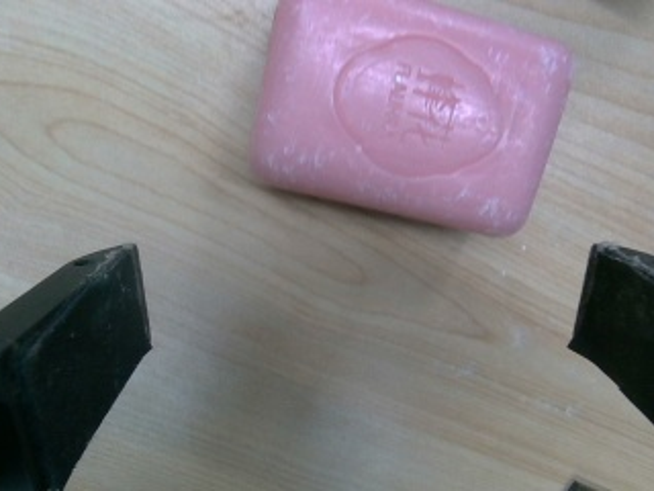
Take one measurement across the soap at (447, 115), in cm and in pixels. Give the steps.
Real size ≈ 7.2 cm
Edge pixels: (265, 74), (552, 140)
Size in the image = √((552 − 265)² + (140 − 74)²) = 294 px
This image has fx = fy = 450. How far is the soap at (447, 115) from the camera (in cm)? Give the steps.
Depth = focal length × real size / size in the image = 450 × 7.2 / 294 = 11.0 cm
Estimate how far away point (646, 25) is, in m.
0.138
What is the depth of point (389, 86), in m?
0.104
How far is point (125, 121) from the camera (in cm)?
12.9
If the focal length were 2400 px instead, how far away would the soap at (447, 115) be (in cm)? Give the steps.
Depth = focal length × real size / size in the image = 2400 × 7.2 / 294 = 58.8 cm
